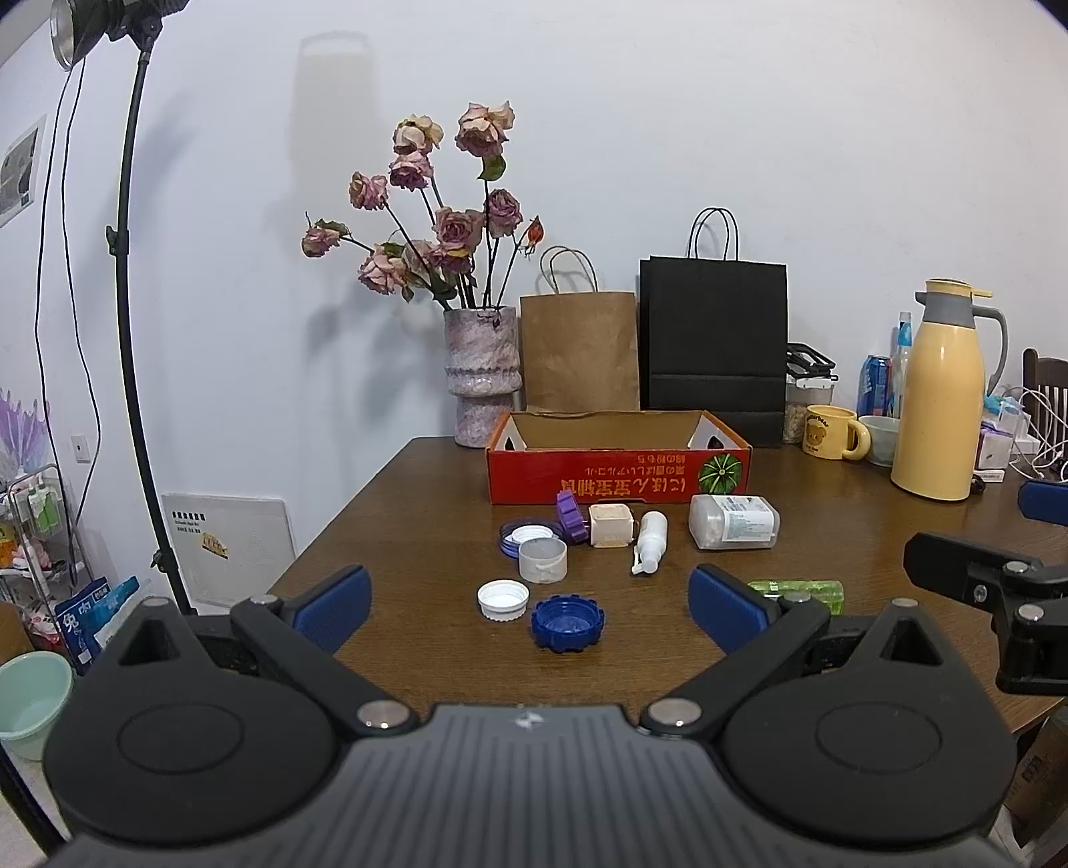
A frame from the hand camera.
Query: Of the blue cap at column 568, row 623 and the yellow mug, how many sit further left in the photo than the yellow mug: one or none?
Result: one
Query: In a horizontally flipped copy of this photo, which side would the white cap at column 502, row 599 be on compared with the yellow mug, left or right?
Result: right
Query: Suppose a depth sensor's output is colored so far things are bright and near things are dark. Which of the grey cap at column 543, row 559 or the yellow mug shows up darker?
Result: the grey cap
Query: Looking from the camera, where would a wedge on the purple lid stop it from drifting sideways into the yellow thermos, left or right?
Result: right
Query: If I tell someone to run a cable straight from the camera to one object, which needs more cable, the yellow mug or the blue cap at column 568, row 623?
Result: the yellow mug
